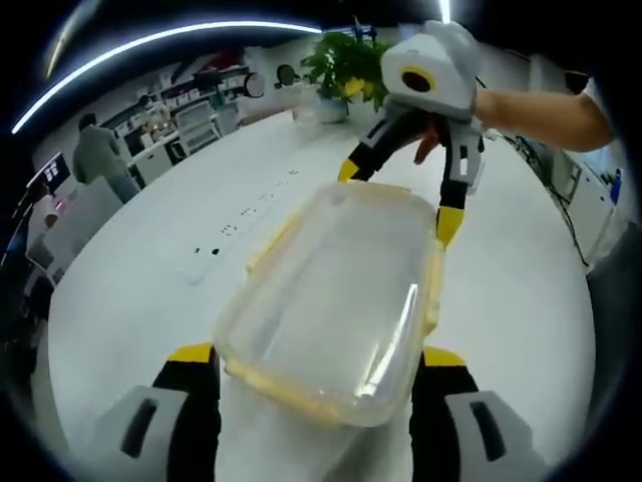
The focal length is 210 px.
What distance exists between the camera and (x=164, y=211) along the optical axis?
37.5cm

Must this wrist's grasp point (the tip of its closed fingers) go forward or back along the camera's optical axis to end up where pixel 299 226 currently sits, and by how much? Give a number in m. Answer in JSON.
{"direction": "forward", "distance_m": 0.034}

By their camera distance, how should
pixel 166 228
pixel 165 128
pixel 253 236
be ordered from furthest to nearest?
1. pixel 165 128
2. pixel 166 228
3. pixel 253 236

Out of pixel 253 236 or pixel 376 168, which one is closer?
pixel 376 168

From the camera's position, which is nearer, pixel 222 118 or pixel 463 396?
pixel 463 396

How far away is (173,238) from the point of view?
0.293 m

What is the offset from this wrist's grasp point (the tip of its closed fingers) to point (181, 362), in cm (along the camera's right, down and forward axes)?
(-6.0, 0.1, -5.4)

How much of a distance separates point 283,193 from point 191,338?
0.824 feet

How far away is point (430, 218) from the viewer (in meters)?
0.159

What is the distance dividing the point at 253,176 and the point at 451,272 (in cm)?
38.4

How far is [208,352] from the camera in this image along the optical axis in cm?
8.5

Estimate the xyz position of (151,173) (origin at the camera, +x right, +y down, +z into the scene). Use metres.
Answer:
(-2.021, -0.915, 1.848)

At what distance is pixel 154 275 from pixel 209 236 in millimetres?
106

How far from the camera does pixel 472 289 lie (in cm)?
17.3

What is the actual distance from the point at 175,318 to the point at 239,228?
15.0cm

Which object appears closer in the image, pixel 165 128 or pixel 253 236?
pixel 253 236

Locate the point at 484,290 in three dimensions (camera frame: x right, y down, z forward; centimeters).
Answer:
(17.3, 4.4, 16.9)

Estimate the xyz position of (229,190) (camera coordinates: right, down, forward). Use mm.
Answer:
(-174, -113, 374)

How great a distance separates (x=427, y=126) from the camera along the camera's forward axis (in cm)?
16.5

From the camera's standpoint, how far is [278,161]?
438mm

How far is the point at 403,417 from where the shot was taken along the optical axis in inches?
4.28

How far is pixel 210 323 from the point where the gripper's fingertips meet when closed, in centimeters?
12.5

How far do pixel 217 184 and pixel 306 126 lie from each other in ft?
1.384

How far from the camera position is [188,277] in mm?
230

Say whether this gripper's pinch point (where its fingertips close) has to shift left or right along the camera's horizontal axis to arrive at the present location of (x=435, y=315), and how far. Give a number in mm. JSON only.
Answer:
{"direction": "right", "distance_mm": 62}

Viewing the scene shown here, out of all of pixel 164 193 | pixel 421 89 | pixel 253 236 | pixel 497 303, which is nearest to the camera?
pixel 421 89

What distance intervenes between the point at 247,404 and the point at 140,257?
0.313 metres
